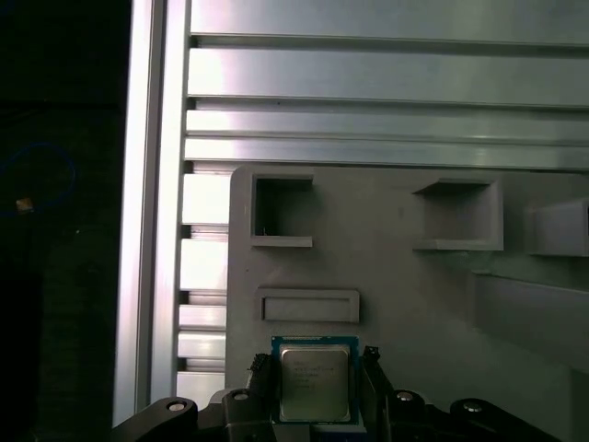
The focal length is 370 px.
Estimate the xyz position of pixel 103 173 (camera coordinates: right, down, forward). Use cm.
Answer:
(-56.7, -15.7, 108.4)

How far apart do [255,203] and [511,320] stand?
0.137m

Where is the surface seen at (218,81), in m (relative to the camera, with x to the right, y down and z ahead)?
(-0.047, -0.091, 0.229)

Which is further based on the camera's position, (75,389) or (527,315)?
(75,389)

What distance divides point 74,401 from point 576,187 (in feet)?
4.202

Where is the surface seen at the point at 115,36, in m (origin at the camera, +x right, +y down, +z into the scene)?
(-0.542, -0.579, 1.101)

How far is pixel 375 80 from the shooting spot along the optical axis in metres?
0.228

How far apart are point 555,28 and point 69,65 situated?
1271 mm

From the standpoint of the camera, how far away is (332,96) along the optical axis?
228 millimetres

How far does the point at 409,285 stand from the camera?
214mm

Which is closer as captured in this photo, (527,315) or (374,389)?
(374,389)

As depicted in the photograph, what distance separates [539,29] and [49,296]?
1255mm

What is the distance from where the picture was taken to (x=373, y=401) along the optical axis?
122 millimetres

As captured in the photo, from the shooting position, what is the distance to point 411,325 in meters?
0.213

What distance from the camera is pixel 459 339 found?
8.38 inches

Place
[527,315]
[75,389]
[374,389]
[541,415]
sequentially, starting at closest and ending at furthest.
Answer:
[374,389] → [527,315] → [541,415] → [75,389]

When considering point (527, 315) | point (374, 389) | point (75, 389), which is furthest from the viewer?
point (75, 389)

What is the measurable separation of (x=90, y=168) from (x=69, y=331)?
0.488 meters

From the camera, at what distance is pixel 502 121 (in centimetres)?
22.7

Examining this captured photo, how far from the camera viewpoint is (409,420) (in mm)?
99

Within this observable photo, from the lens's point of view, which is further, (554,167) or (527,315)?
(554,167)

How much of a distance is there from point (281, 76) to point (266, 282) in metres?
0.128

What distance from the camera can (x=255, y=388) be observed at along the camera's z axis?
0.123m
